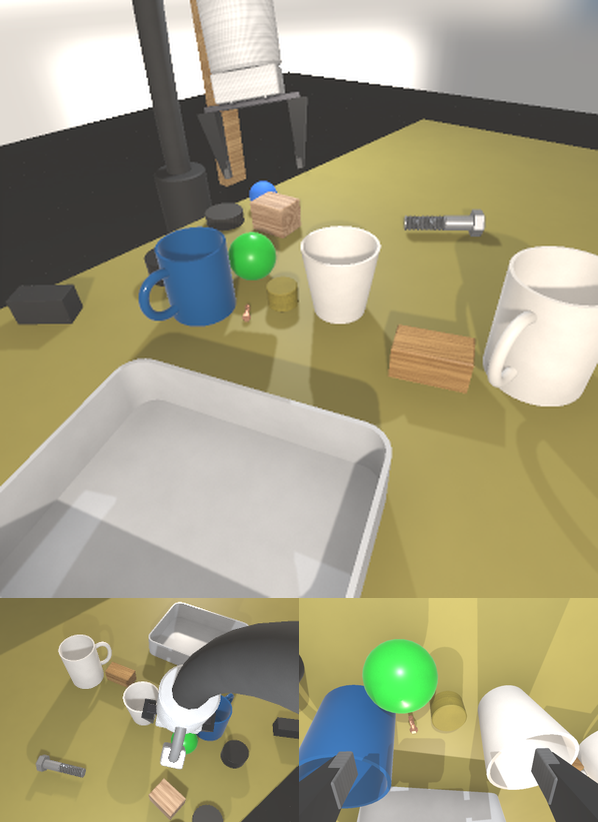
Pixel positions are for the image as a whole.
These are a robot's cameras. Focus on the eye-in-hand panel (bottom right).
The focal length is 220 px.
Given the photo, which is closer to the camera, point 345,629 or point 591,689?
point 345,629

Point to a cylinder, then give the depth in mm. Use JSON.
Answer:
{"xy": [448, 711], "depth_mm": 205}

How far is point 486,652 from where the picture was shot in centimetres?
19.8

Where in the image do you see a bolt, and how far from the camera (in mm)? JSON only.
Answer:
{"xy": [412, 725], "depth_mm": 235}

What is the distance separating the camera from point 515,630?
189 mm

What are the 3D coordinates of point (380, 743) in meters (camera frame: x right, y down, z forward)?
(-0.052, 0.026, 0.168)

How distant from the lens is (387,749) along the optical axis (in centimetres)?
17.5

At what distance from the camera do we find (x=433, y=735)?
0.848 feet

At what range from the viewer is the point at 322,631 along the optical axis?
16.8 cm

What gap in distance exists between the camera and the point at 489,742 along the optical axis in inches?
7.24

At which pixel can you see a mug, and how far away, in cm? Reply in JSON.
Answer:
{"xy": [356, 733], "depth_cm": 15.8}

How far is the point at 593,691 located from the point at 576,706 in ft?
0.077

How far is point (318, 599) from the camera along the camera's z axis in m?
0.154

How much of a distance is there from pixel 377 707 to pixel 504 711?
0.366 feet

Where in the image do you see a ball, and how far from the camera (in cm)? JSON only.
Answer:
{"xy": [400, 676], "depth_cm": 14.3}

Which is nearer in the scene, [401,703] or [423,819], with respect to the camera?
[401,703]

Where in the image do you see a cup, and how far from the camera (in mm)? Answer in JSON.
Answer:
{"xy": [513, 726], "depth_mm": 172}

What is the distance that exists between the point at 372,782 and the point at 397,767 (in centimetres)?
9.3

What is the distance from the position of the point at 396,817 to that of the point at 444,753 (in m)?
0.103

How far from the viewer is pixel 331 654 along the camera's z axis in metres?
0.180

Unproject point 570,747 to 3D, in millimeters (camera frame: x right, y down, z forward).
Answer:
(103, 32, 186)
